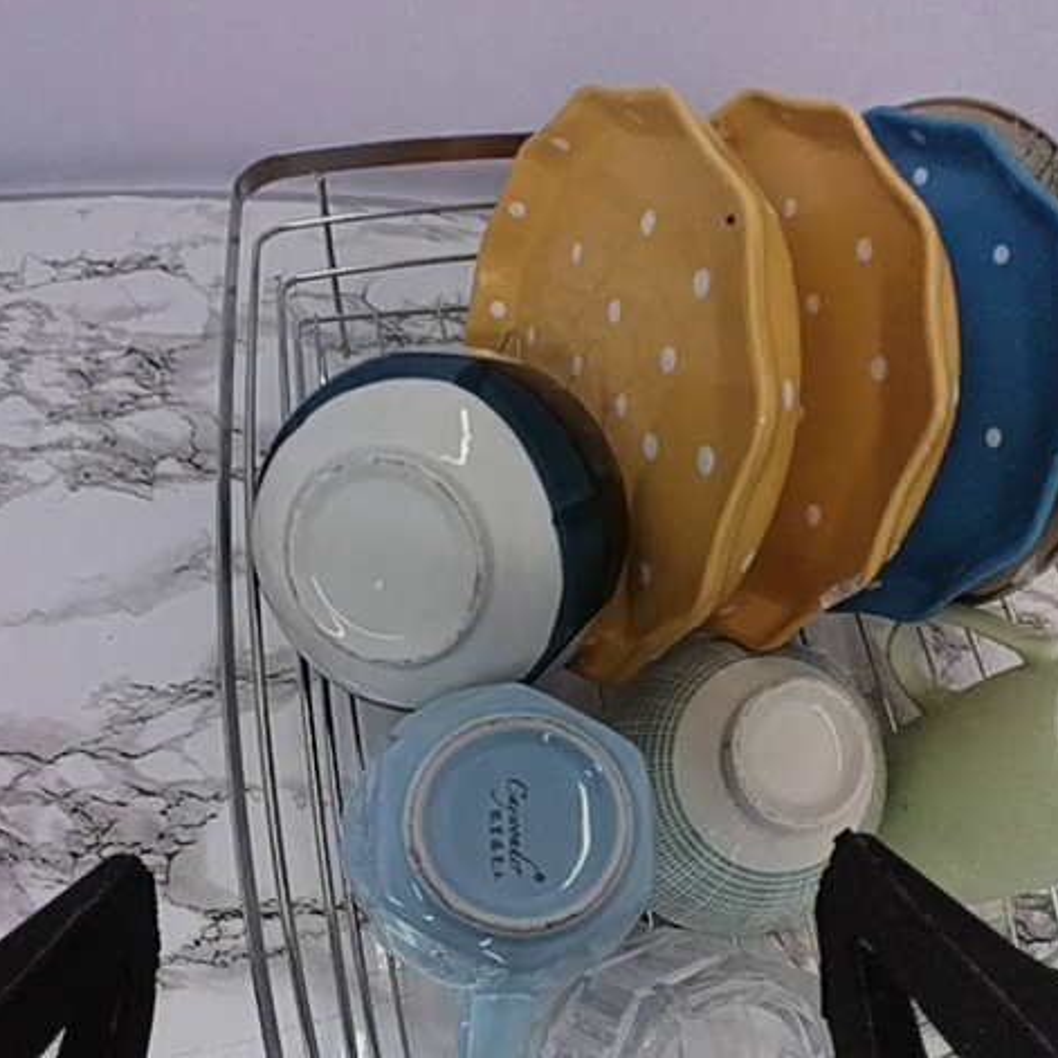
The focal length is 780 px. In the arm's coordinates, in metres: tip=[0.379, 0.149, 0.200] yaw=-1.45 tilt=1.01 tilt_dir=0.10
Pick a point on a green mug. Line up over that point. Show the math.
Green mug: pixel (1029, 771)
Where the gripper would land: (471, 919)
Error right in the image ≈ 0.164 m
Error up in the image ≈ 0.022 m
Image right, in the arm's axes = (cos(yaw), sin(yaw)) = (cos(-1.45), sin(-1.45)) = (0.121, -0.993)
Image up, in the arm's axes = (-sin(yaw), cos(yaw)) = (0.993, 0.121)
Move = error right × image right + error up × image up = 0.164 × (0.121, -0.993) + 0.022 × (0.993, 0.121) = (0.042, -0.160) m
New position = tip + move = (0.379, 0.149) + (0.042, -0.160) = (0.421, -0.011) m
Distance to move = √(0.042² + (-0.160)²) = 0.165 m
Lined up already (within 0.02 m)? 0.165 ≥ 0.02, so no
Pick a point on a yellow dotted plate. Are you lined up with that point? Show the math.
Yellow dotted plate: pixel (632, 277)
Where the gripper would land: (471, 919)
Error right in the image ≈ 0.051 m
Error up in the image ≈ 0.180 m
Image right, in the arm's axes = (cos(yaw), sin(yaw)) = (cos(-1.45), sin(-1.45)) = (0.121, -0.993)
Image up, in the arm's axes = (-sin(yaw), cos(yaw)) = (0.993, 0.121)
Move = error right × image right + error up × image up = 0.051 × (0.121, -0.993) + 0.180 × (0.993, 0.121) = (0.185, -0.029) m
New position = tip + move = (0.379, 0.149) + (0.185, -0.029) = (0.564, 0.120) m
Distance to move = √(0.185² + (-0.029)²) = 0.187 m
Lined up (within 0.02 m)? 0.187 ≥ 0.02, so no
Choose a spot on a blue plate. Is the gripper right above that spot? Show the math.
Blue plate: pixel (1011, 239)
Where the gripper would land: (471, 919)
Error right in the image ≈ 0.180 m
Error up in the image ≈ 0.180 m
Image right, in the arm's axes = (cos(yaw), sin(yaw)) = (cos(-1.45), sin(-1.45)) = (0.121, -0.993)
Image up, in the arm's axes = (-sin(yaw), cos(yaw)) = (0.993, 0.121)
Move = error right × image right + error up × image up = 0.180 × (0.121, -0.993) + 0.180 × (0.993, 0.121) = (0.201, -0.157) m
New position = tip + move = (0.379, 0.149) + (0.201, -0.157) = (0.580, -0.008) m
Distance to move = √(0.201² + (-0.157)²) = 0.255 m
Lined up (within 0.02 m)? 0.255 ≥ 0.02, so no
